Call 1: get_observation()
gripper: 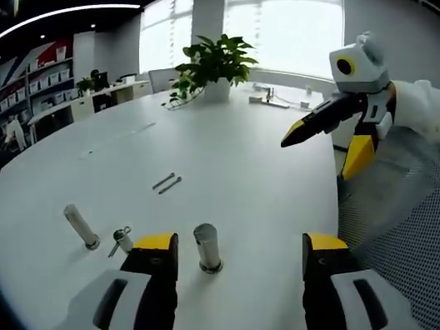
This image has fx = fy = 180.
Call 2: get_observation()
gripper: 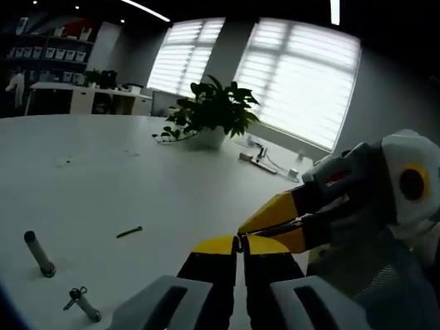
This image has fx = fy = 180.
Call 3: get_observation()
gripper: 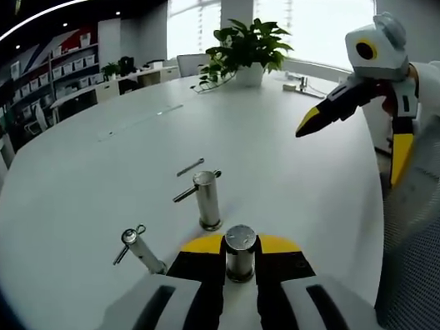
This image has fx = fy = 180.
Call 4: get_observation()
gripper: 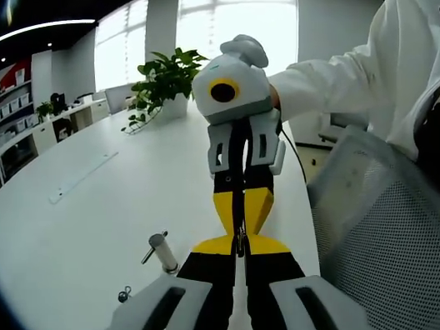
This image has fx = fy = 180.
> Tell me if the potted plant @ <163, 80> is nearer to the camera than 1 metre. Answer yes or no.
Yes.
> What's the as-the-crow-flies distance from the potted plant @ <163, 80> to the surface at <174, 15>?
approx 2.263 metres
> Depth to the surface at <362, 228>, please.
It's 0.198 metres away.
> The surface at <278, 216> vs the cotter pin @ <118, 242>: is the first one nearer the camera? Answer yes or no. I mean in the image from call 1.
No.
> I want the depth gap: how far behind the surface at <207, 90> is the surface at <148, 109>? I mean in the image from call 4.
0.574 metres farther.
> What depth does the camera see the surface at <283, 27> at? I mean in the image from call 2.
2.001 metres.
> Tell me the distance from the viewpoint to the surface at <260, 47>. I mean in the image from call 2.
2.258 metres.
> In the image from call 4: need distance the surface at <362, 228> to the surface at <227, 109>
Around 0.268 metres.
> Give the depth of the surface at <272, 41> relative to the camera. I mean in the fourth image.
Maybe 1.836 metres.
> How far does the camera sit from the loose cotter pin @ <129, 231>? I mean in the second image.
The loose cotter pin @ <129, 231> sits about 0.258 metres away.
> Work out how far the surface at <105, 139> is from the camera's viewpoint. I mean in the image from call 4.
0.651 metres, roughly.
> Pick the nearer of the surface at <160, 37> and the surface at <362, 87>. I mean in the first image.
It's the surface at <362, 87>.
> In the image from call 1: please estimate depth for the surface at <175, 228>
Depth: 0.220 metres.
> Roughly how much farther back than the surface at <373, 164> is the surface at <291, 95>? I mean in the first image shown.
By about 0.950 metres.
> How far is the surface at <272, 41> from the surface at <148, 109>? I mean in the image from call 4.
It comes to 2.041 metres.
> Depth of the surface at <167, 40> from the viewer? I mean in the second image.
Maybe 3.250 metres.
